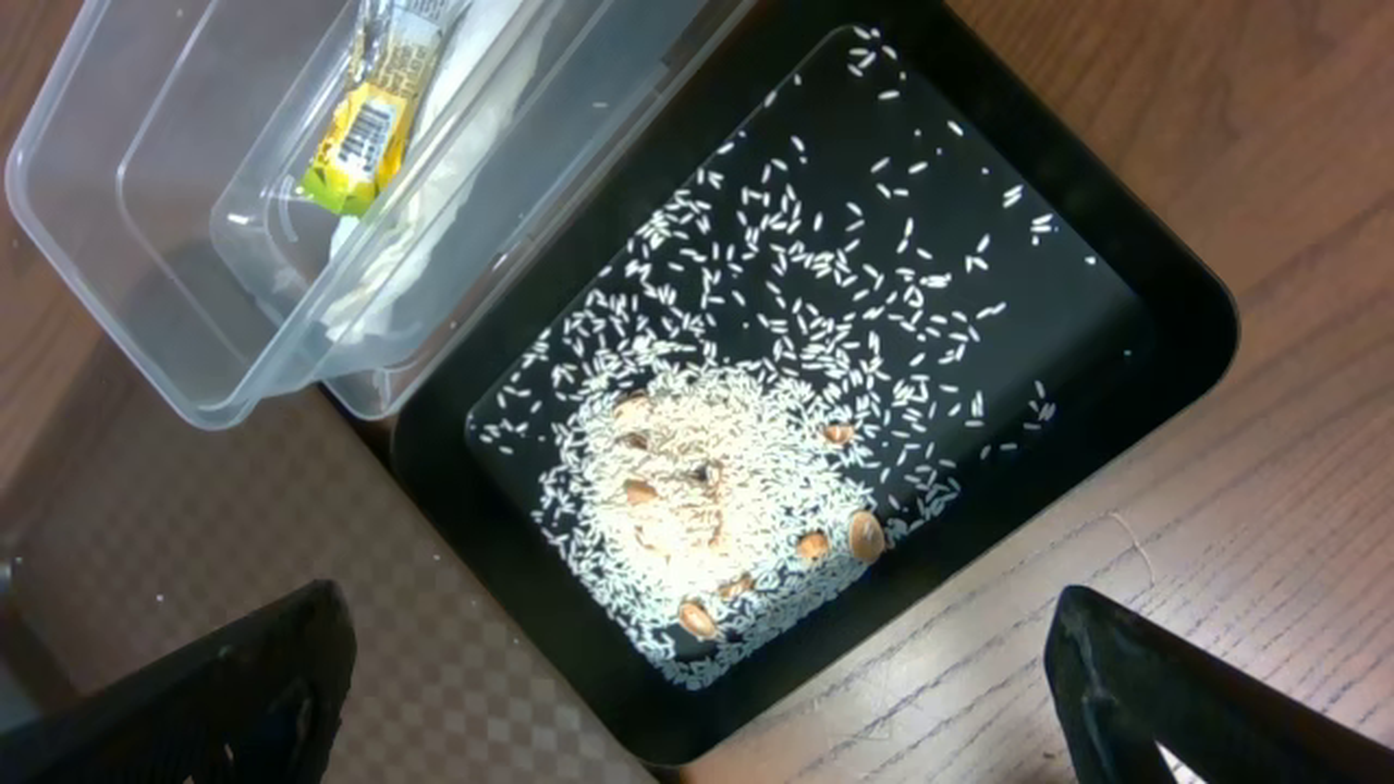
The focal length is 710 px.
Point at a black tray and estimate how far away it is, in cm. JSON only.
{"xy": [665, 719], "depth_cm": 31.2}
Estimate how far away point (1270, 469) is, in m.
0.24
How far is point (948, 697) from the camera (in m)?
0.28
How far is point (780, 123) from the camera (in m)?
0.27
